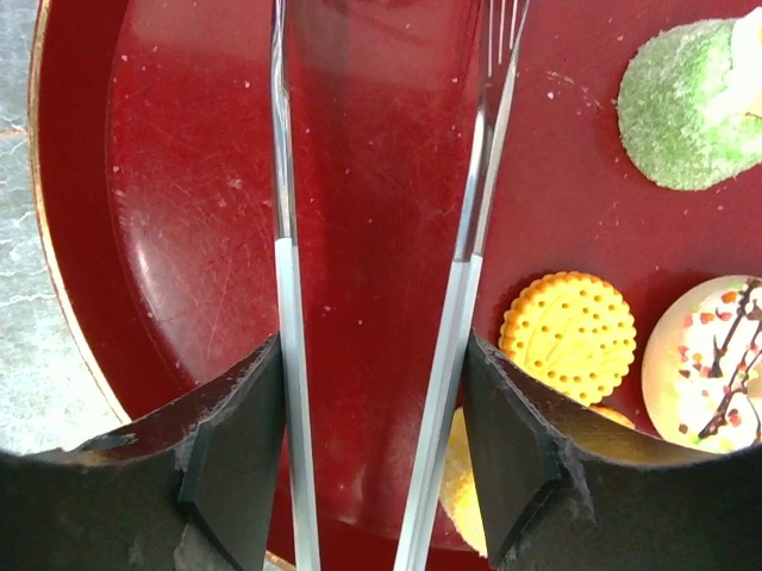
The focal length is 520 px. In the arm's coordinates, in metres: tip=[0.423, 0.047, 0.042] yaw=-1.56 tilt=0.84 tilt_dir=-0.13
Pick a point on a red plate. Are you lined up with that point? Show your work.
Red plate: pixel (150, 112)
Spot straight below the gripper: (363, 330)
Gap right in the picture ≈ -0.067 m
Gap up in the picture ≈ 0.072 m
Picture right, in the arm's axes = (cos(yaw), sin(yaw)) = (cos(-1.56), sin(-1.56)) = (0.011, -1.000)
Picture up, in the arm's axes = (-sin(yaw), cos(yaw)) = (1.000, 0.011)
Move = gap right × picture right + gap up × picture up = -0.067 × (0.011, -1.000) + 0.072 × (1.000, 0.011) = (0.071, 0.068) m
Target = tip + move = (0.423, 0.047) + (0.071, 0.068) = (0.494, 0.115) m
Distance to move = √(0.071² + 0.068²) = 0.098 m
Lined up (within 0.02 m)? 0.098 ≥ 0.02, so no
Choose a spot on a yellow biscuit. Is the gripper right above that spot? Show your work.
Yellow biscuit: pixel (567, 332)
Spot straight below the gripper: (363, 330)
Gap right in the picture ≈ 0.069 m
Gap up in the picture ≈ 0.000 m
Picture right, in the arm's axes = (cos(yaw), sin(yaw)) = (cos(-1.56), sin(-1.56)) = (0.011, -1.000)
Picture up, in the arm's axes = (-sin(yaw), cos(yaw)) = (1.000, 0.011)
Move = gap right × picture right + gap up × picture up = 0.069 × (0.011, -1.000) + 0.000 × (1.000, 0.011) = (0.001, -0.069) m
Target = tip + move = (0.423, 0.047) + (0.001, -0.069) = (0.424, -0.022) m
Distance to move = √(0.001² + (-0.069)²) = 0.069 m
Lined up (within 0.02 m)? 0.069 ≥ 0.02, so no
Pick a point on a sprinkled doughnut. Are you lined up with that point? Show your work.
Sprinkled doughnut: pixel (753, 374)
Spot straight below the gripper: (363, 330)
Gap right in the picture ≈ 0.126 m
Gap up in the picture ≈ -0.013 m
Picture right, in the arm's axes = (cos(yaw), sin(yaw)) = (cos(-1.56), sin(-1.56)) = (0.011, -1.000)
Picture up, in the arm's axes = (-sin(yaw), cos(yaw)) = (1.000, 0.011)
Move = gap right × picture right + gap up × picture up = 0.126 × (0.011, -1.000) + (-0.013) × (1.000, 0.011) = (-0.012, -0.126) m
Target = tip + move = (0.423, 0.047) + (-0.012, -0.126) = (0.411, -0.079) m
Distance to move = √((-0.012)² + (-0.126)²) = 0.127 m
Lined up (within 0.02 m)? 0.127 ≥ 0.02, so no
